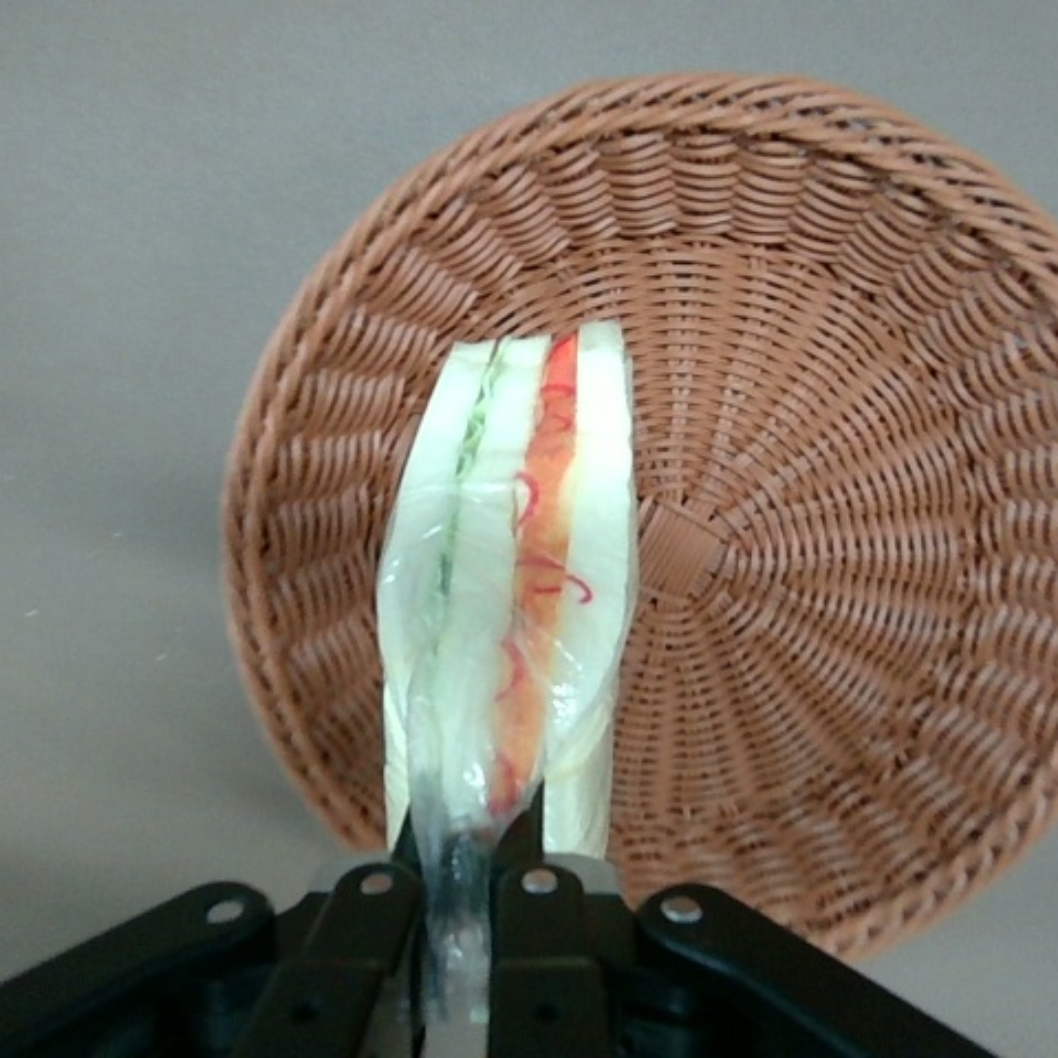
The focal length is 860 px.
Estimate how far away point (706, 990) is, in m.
0.099
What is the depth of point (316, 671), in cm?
29.3
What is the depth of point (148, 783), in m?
0.342
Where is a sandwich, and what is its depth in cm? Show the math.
Location: (503, 620)
Opposite edges: (384, 688), (618, 688)
Apparent size = 618 − 384 = 234 px
Real size ≈ 4.3 cm
Depth = focal length × real size ÷ apparent size = 860 × 4.3 ÷ 234 = 15.8 cm
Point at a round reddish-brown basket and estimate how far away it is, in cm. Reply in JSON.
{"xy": [895, 508], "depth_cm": 29.7}
